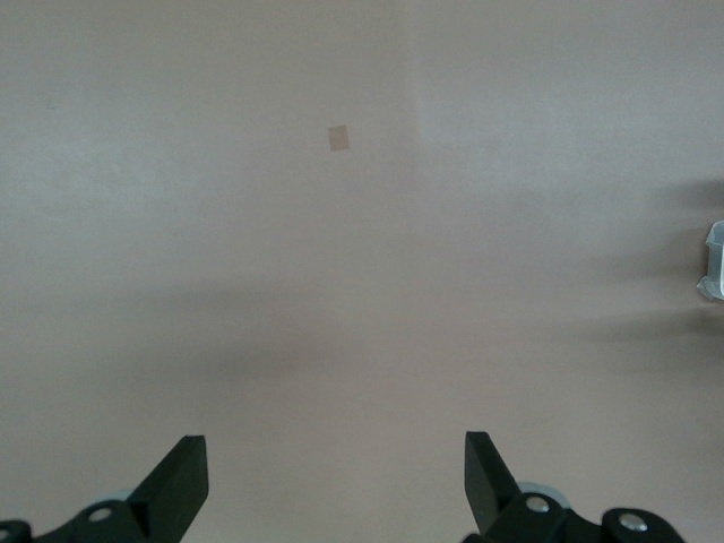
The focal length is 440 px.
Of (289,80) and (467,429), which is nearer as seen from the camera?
(289,80)

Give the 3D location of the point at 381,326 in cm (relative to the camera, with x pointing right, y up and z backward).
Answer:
(2.2, -6.7, -59.1)

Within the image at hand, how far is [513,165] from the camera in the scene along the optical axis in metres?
0.557

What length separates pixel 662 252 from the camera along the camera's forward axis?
1.874ft

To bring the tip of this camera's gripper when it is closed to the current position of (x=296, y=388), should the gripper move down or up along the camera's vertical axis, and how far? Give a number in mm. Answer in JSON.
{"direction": "down", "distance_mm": 93}

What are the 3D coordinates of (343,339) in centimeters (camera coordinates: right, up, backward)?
(-3.0, -8.6, -59.5)

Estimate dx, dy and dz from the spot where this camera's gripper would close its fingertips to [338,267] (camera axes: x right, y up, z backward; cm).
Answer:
(-2.5, 7.4, -41.6)

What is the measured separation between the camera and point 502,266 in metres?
0.577

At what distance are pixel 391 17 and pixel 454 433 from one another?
0.551 metres

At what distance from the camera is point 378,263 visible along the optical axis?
578mm

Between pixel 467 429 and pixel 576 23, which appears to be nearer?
pixel 576 23

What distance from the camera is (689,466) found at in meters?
0.617

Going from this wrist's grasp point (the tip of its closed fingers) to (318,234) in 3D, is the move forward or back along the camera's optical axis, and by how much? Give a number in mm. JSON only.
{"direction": "forward", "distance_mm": 409}

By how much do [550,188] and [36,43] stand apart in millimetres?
669

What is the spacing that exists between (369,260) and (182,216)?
251mm

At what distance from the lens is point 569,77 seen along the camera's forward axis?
21.19 inches

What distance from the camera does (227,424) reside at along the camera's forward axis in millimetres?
617

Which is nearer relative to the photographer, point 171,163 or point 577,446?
point 171,163

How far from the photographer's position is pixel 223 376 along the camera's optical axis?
606 millimetres

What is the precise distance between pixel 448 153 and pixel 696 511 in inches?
24.52

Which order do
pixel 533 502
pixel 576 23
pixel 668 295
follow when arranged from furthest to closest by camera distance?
pixel 668 295 → pixel 576 23 → pixel 533 502

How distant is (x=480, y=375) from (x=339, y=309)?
0.212 m

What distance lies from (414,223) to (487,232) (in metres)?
0.095

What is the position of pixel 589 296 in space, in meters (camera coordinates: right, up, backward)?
(0.299, -0.027, -0.582)

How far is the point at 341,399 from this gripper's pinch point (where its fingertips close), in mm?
458

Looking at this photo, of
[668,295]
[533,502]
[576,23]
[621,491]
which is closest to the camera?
[533,502]

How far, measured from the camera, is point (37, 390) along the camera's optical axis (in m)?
0.612
